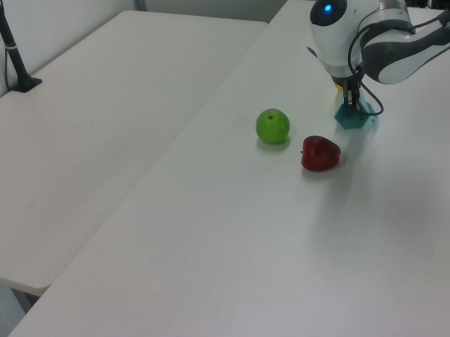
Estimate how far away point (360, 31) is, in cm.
92.5
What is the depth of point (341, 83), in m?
1.075
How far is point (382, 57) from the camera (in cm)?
86.4
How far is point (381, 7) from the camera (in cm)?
89.9
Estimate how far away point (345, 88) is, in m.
1.091
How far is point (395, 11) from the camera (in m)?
0.894
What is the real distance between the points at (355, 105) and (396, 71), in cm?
22.7
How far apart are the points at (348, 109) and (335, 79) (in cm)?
8.5
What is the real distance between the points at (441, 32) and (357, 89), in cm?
30.6
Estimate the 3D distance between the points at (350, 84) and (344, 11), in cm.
22.4
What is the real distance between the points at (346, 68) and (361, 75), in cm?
7.2
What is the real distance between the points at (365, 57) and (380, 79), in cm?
4.7
